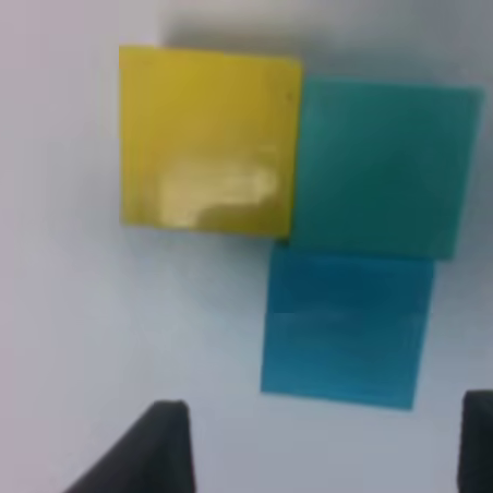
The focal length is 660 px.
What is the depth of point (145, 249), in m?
0.19
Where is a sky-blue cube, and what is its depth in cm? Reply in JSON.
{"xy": [346, 327], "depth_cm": 15.9}
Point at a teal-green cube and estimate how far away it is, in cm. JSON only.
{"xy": [384, 168], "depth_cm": 14.8}
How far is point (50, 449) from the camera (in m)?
0.10
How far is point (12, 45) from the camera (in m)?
0.18
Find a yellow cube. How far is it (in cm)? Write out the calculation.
Pixel: (209, 141)
Edge pixels: (198, 230), (211, 52)
Span in pixels = √((211 − 198)² + (230 − 52)²) = 178 px
Physical span ≈ 3.9 cm
Depth = focal length × physical span / span in pixels = 660 × 3.9 / 178 = 14.5 cm
